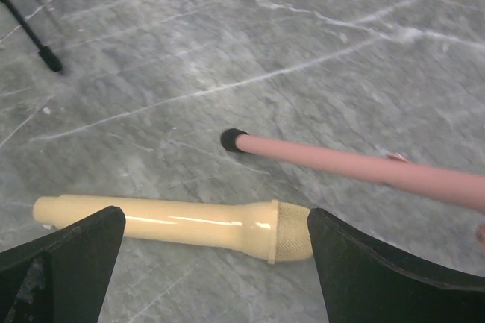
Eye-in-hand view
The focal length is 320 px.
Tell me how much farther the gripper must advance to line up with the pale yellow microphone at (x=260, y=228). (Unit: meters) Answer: That'd be 0.041m.
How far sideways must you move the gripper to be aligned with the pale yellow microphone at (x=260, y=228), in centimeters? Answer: Roughly 3.1cm to the right for the pale yellow microphone at (x=260, y=228).
